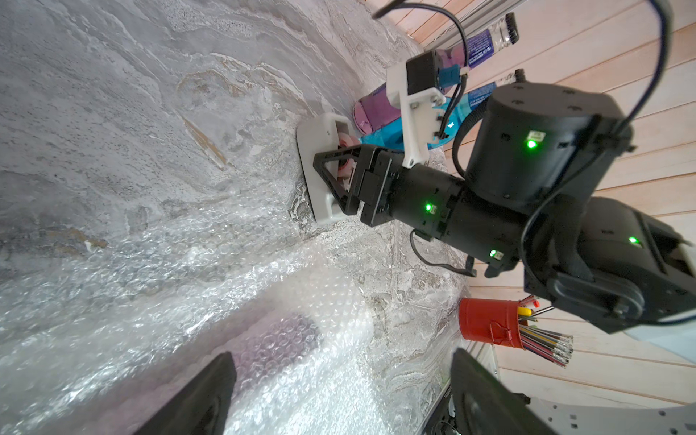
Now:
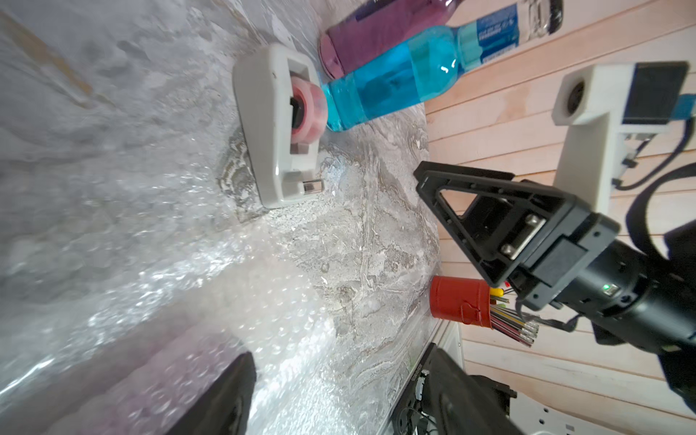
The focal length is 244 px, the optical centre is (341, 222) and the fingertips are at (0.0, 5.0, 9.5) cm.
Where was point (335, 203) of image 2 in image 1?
[368, 228]
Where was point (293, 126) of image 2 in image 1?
[340, 164]
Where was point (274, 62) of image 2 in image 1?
[327, 124]
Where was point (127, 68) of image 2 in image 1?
[242, 145]
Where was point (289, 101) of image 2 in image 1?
[337, 148]
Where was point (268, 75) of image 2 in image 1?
[325, 133]
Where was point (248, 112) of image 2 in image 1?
[308, 163]
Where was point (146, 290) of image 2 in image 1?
[254, 278]
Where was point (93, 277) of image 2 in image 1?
[225, 270]
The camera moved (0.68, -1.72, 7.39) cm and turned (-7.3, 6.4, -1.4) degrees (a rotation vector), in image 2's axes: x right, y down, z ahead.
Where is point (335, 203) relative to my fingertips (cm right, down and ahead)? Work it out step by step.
Same point in image 1: (368, 228)
Lens distortion: small
Corrected for the turn = (368, 228) rotated by (7.3, -6.4, 1.4) degrees = (341, 197)
Parallax in x = 341 - 335 = 6 px, too small to triangulate
Depth: about 29.4 cm
Right of the camera: about -0.8 cm
Down from the camera: about -2.1 cm
From the fingertips = (right, down, depth) - fingertips = (-0.8, -2.1, 29.4) - (0.0, 5.0, 9.5) = (-0.8, -7.1, 19.9) cm
Between the fingers? no
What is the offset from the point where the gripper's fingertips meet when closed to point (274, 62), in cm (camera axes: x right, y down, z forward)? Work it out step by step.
Same point in image 1: (327, 124)
Lens distortion: small
Corrected for the turn = (327, 124) rotated by (7.3, -6.4, 1.4) degrees = (301, 83)
Parallax in x = 301 - 274 = 27 px
Pixels from centre = 301 - 341 = -40 px
Depth = (focal length * move right - pixels from centre * move ahead) / parallax = (244 * 0.68 - (-40) * 7.39) / 27 = (165.92 - (-295.6)) / 27 = 461.52 / 27 = 17.1 cm
Right of the camera: about -4.7 cm
Down from the camera: about -10.5 cm
From the fingertips = (right, down, depth) - fingertips = (-4.7, -10.5, 17.1) - (0.0, 5.0, 9.5) = (-4.7, -15.5, 7.6) cm
Between the fingers? no
